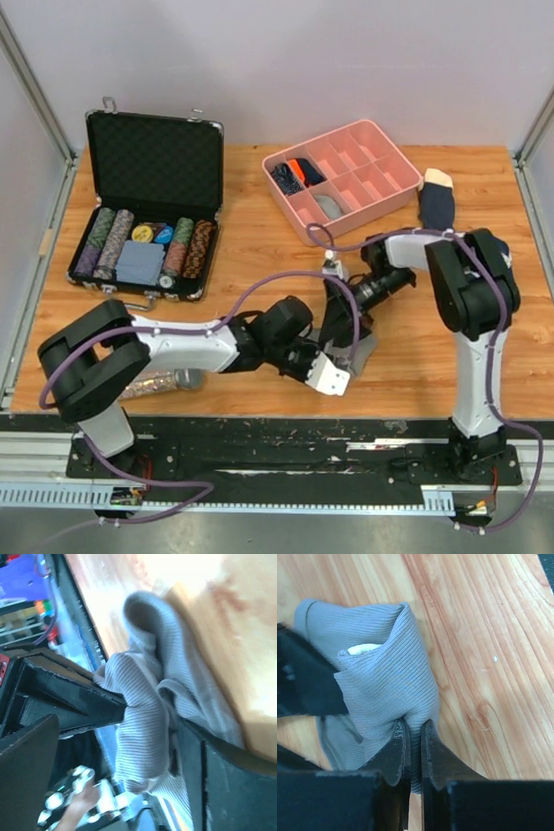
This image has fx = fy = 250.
the underwear at (144, 721) offset from gripper (L/R): 16 millimetres to the right
